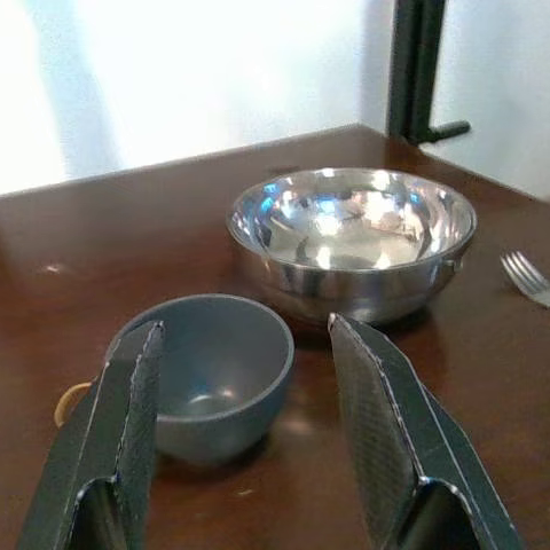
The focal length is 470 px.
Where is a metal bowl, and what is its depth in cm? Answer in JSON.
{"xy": [360, 243], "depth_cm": 36.6}
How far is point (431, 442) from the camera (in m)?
0.07
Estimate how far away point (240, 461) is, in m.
0.24
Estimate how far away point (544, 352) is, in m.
0.29
